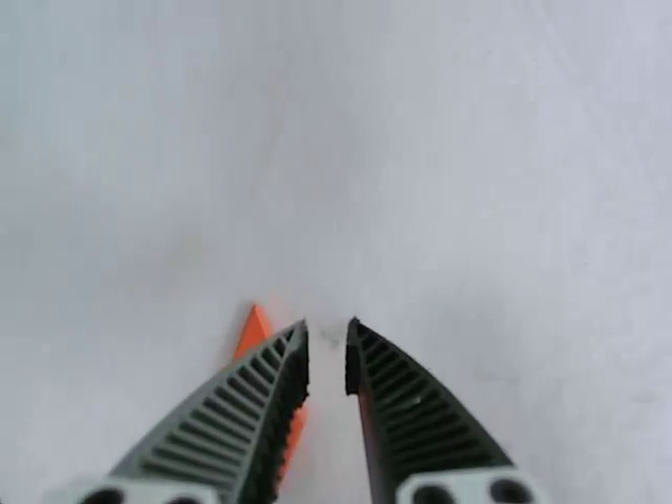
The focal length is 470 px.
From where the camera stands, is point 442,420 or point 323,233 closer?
point 442,420

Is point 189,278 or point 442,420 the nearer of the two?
point 442,420

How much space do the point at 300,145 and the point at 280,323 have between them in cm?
7.3

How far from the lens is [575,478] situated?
0.630 ft

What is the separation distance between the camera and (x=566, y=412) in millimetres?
191

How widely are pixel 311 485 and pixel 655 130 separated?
19.9 cm

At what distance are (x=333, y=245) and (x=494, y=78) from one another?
9.2 cm

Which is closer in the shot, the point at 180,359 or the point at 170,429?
the point at 170,429

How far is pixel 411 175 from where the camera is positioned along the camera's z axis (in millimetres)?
191

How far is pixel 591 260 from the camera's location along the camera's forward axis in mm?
189

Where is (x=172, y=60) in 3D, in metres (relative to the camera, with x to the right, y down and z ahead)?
(-0.066, -0.077, 0.192)

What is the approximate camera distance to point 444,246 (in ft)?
0.626

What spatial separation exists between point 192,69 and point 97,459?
0.554 ft

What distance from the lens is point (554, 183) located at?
0.189m

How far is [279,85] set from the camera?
0.627 feet

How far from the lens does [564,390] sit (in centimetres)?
19.1

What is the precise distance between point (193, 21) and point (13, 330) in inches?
5.87

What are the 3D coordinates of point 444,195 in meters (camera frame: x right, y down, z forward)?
(0.044, -0.022, 0.190)

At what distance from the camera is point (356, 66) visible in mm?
189

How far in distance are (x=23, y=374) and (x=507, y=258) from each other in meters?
0.207

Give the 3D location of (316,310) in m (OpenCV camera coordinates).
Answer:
(-0.008, 0.024, 0.194)
